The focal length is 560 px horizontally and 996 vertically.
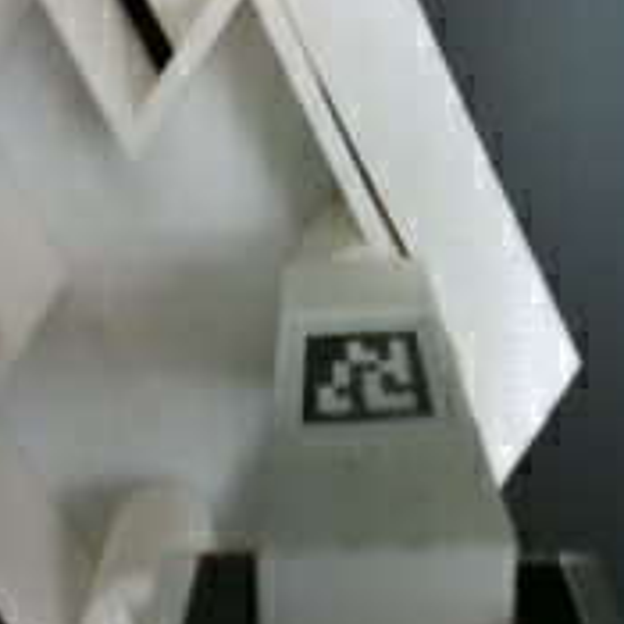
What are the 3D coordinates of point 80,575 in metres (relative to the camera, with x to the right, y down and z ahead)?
(-0.065, 0.042, 0.163)

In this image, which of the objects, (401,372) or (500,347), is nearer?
(401,372)

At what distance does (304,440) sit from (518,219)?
0.104m

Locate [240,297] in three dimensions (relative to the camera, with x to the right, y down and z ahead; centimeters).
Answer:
(-2.0, -0.2, 15.9)

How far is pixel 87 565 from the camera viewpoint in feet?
0.547

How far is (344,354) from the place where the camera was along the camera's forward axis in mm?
91

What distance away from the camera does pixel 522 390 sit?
13.6cm

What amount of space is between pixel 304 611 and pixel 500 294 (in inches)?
3.23

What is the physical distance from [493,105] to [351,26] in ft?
0.176

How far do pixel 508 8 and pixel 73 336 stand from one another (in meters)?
0.129

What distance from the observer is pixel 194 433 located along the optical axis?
166 mm

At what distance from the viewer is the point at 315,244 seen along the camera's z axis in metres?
0.131

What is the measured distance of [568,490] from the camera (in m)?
0.177

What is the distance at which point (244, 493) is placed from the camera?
17.0 cm

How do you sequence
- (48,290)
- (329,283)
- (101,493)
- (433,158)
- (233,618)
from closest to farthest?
(233,618)
(329,283)
(433,158)
(48,290)
(101,493)

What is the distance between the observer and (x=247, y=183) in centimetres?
15.3

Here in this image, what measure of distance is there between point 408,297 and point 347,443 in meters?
0.029

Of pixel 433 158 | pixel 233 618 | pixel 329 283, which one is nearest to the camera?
pixel 233 618

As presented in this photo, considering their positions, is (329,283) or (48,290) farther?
(48,290)

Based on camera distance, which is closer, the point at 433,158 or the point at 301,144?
the point at 433,158

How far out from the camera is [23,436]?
164 mm

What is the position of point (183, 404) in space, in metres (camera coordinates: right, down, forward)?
(-0.037, 0.015, 0.165)
